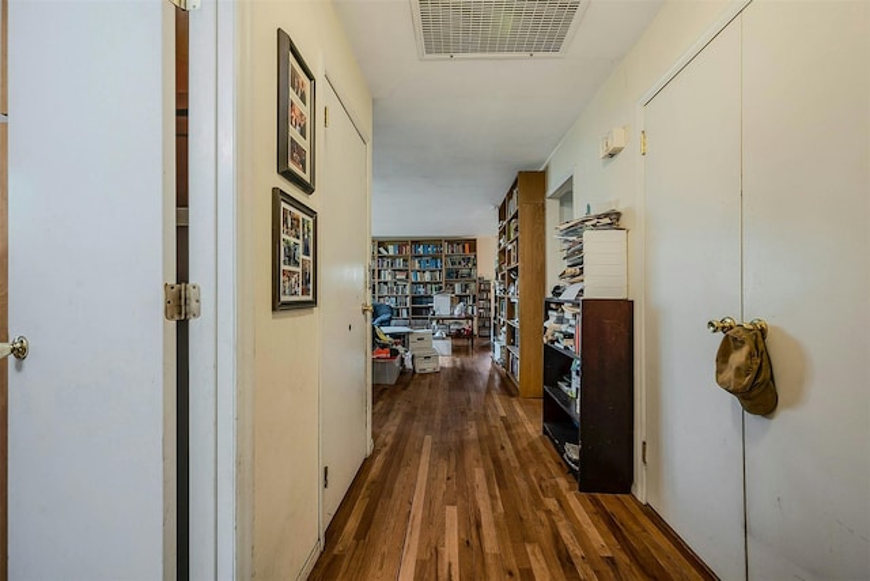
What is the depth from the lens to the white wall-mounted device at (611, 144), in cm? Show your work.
Edges: (613, 128), (613, 157)
Physical size across the view ≈ 15.7 cm
Apparent size = 157 - 128 = 29 px
Focal length ≈ 370 px
Depth = focal length · physical size / apparent size = 370 · 15.7 / 29 = 200.3 cm
